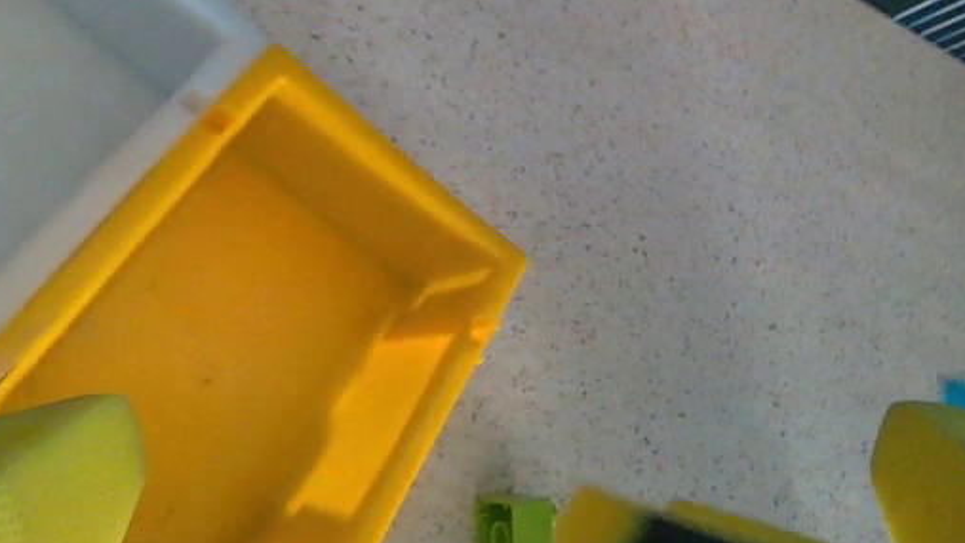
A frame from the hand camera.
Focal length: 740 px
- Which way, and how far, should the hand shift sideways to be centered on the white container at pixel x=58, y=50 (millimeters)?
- Left by 173 mm
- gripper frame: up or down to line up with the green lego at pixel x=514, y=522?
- Down
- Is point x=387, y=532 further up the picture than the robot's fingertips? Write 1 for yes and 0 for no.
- 0
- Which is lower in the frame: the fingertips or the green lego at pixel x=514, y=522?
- The green lego at pixel x=514, y=522
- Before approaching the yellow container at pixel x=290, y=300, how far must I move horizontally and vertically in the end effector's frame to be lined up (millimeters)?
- Left by 88 mm; down by 113 mm
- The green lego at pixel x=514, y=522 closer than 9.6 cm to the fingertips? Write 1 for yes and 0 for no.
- 0
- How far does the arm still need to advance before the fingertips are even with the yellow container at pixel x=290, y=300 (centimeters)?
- 17.4 cm
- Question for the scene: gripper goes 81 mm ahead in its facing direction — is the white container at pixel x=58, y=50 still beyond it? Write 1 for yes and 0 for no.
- 1
